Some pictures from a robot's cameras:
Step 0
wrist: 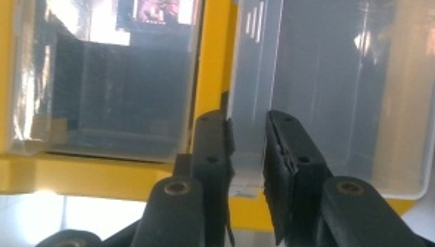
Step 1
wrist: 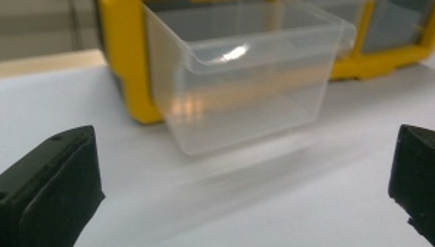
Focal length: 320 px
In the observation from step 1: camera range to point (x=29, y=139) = 253 mm
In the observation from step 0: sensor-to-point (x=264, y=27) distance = 91 mm
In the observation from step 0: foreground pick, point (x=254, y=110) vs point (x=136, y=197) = point (x=254, y=110)
